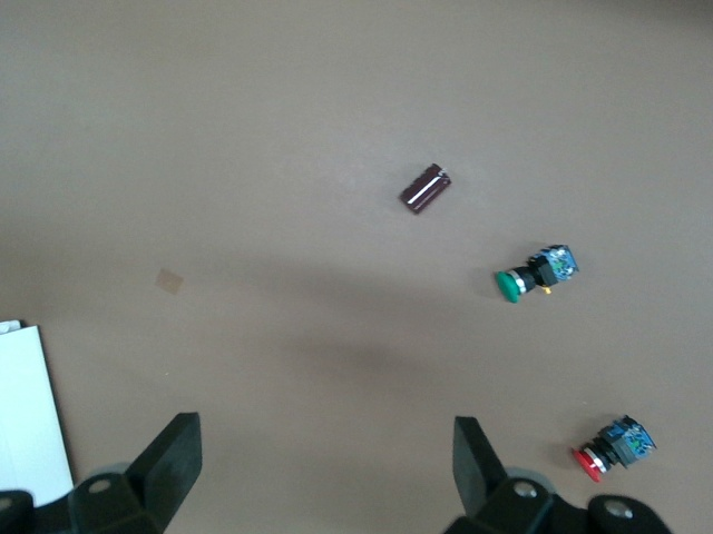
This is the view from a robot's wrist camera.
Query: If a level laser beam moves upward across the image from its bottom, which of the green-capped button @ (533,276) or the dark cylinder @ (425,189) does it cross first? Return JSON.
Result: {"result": "the green-capped button"}
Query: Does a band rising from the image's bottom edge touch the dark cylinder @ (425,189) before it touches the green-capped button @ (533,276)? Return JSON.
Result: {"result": "no"}
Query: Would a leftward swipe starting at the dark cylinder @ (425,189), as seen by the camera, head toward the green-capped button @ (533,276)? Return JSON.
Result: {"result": "no"}
